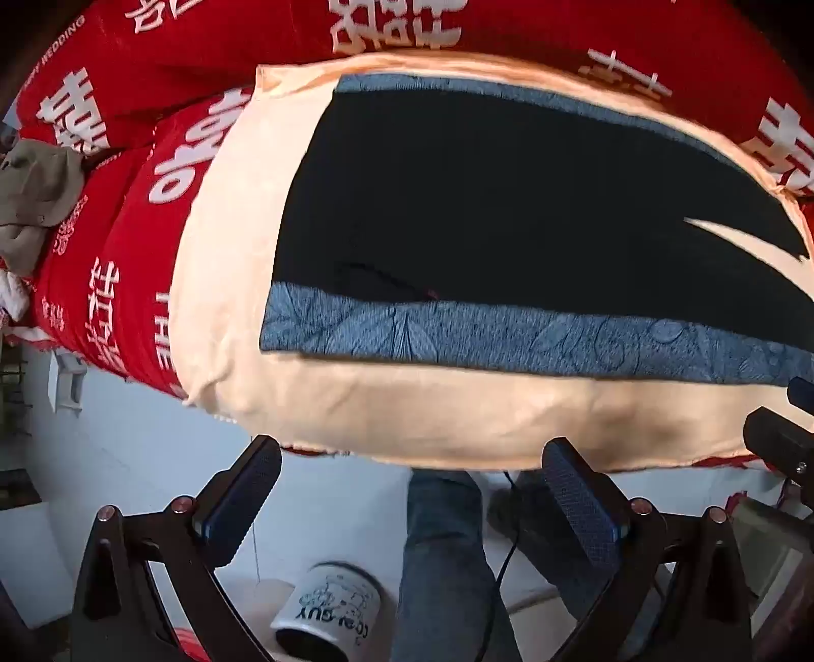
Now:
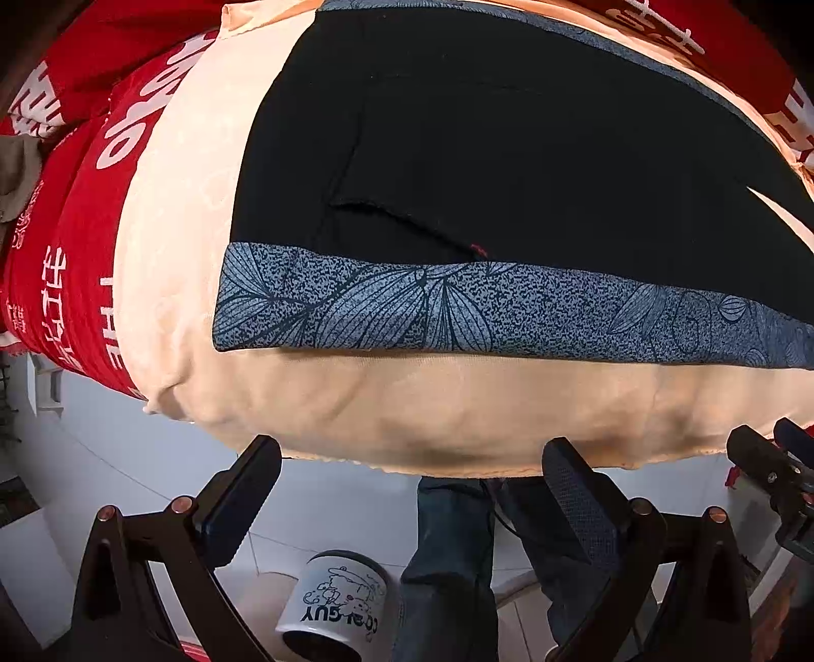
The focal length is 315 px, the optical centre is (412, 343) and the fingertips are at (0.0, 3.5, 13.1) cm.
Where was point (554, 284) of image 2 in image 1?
[482, 316]
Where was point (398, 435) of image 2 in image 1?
[380, 426]
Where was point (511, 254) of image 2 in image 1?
[454, 297]
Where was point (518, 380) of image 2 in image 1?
[461, 385]
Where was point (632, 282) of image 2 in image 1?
[550, 313]
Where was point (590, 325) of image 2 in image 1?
[513, 345]
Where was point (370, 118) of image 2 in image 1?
[369, 197]
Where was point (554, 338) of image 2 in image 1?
[483, 355]
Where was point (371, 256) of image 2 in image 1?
[363, 298]
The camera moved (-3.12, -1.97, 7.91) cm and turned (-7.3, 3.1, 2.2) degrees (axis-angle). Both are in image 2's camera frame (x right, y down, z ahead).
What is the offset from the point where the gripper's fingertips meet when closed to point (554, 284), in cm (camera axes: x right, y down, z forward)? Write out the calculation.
In image 1: (482, 316)
Lens distortion: too large to triangulate
Depth by eye: about 13.6 cm
Right of the camera: about 6.7 cm
Down from the camera: about -2.8 cm
Offset = (right, down, depth) - fingertips = (6.7, -2.8, 13.6) - (0.0, 3.5, 13.1) = (6.7, -6.3, 0.5) cm
Between the fingers? no
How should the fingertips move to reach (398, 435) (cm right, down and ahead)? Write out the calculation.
In image 1: (380, 426)
Lens distortion: small
Without the rotation = (380, 426) rotated by (7.3, -3.1, -2.2) degrees = (366, 386)
Parallax in y = 386 - 435 = -49 px
Pixels from centre = 386 - 343 = 43 px
Depth = (focal length * move down - pixels from centre * move ahead) / parallax = (315 * (-1.97) - 43 * 7.91) / (-49) = (-620.55 - 340.13) / (-49) = -960.68 / (-49) = 19.6 cm
Right of the camera: about -0.9 cm
Down from the camera: about 5.9 cm
Offset = (right, down, depth) - fingertips = (-0.9, 5.9, 19.6) - (0.0, 3.5, 13.1) = (-0.9, 2.4, 6.5) cm
Between the fingers? no
